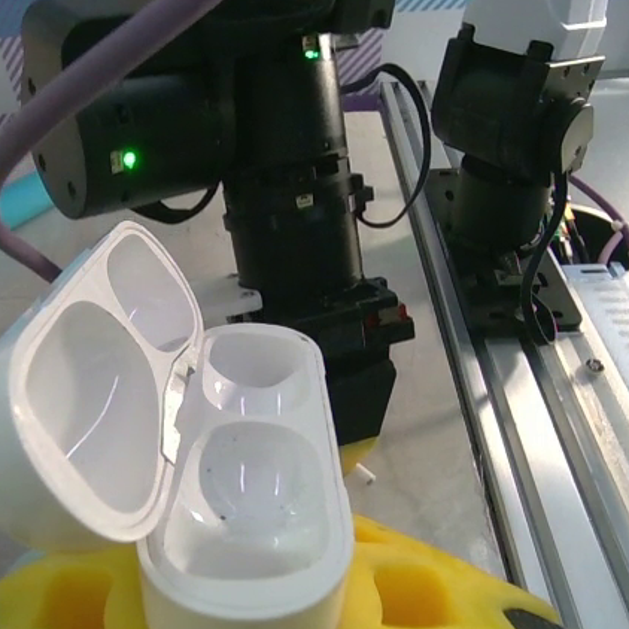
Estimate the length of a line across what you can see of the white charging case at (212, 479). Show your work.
True size ≈ 4.0 cm
Endpoints: (17, 323), (343, 584)
Apparent size = √((343 - 17)² + (584 - 323)²) = 418 px
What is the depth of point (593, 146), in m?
0.535
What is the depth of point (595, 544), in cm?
27.5
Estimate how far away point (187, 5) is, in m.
0.107
